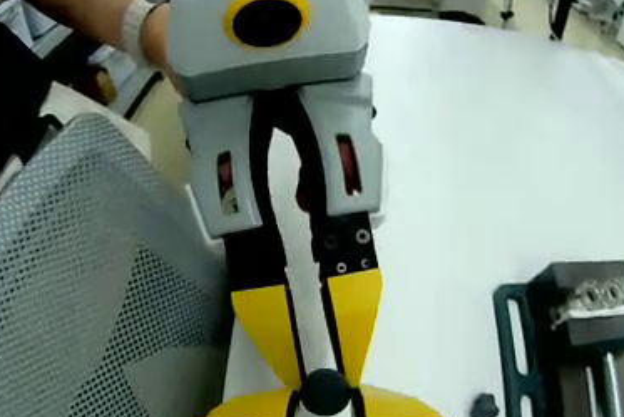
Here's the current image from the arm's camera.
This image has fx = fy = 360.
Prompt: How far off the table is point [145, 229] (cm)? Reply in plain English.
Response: Measured up from the table, point [145, 229] is at 6.1 cm.

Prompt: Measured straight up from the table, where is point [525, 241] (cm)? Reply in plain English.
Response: Relative to the table, the height of point [525, 241] is 0.0 cm.

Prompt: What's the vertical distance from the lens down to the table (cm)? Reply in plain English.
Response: The lens's height over the table is 22.6 cm.

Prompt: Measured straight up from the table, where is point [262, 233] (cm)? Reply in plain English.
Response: Relative to the table, the height of point [262, 233] is 12.1 cm.

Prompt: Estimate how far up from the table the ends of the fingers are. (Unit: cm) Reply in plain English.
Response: The tool tip's height over the table is 8.8 cm.

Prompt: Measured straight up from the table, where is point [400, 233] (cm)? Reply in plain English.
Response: Measured up from the table, point [400, 233] is at 0.0 cm.

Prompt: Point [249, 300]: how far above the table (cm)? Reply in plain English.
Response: Relative to the table, the height of point [249, 300] is 11.1 cm.

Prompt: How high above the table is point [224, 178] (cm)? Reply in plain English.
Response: Relative to the table, the height of point [224, 178] is 12.9 cm.

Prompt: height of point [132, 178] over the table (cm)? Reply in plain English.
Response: Point [132, 178] is 9.2 cm above the table.

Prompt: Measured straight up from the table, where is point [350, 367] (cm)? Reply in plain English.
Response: Point [350, 367] is 9.6 cm above the table.

